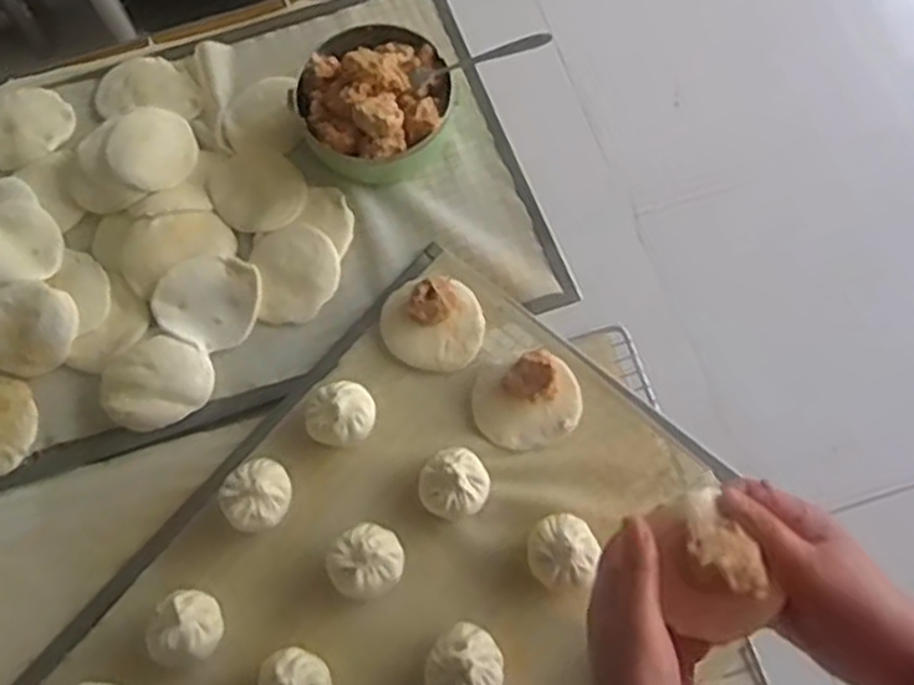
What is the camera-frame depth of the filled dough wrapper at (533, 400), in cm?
71.1
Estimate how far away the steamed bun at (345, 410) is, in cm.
71.1
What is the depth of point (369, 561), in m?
0.645
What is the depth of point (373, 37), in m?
0.774
